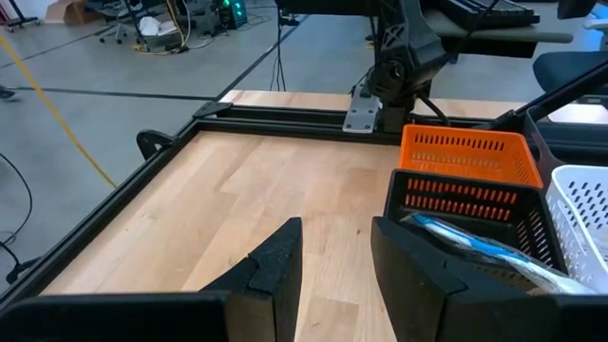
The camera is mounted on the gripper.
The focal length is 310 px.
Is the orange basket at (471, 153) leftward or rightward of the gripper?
Right
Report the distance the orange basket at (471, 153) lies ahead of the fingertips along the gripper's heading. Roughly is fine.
Approx. 32 cm
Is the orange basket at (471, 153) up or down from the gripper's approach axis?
Down
